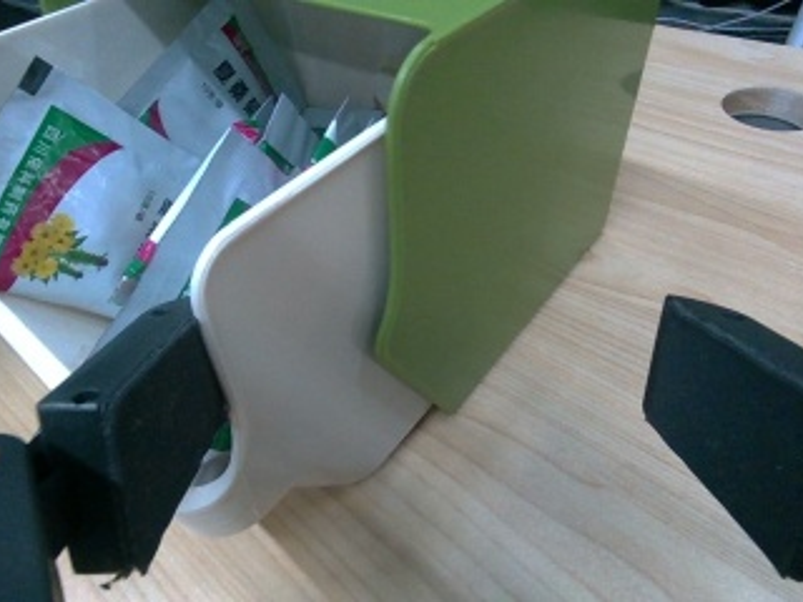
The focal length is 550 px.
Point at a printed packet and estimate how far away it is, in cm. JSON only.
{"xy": [76, 176], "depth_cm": 15.6}
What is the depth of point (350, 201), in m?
0.088
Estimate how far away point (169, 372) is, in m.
0.073
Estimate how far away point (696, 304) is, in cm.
8.9
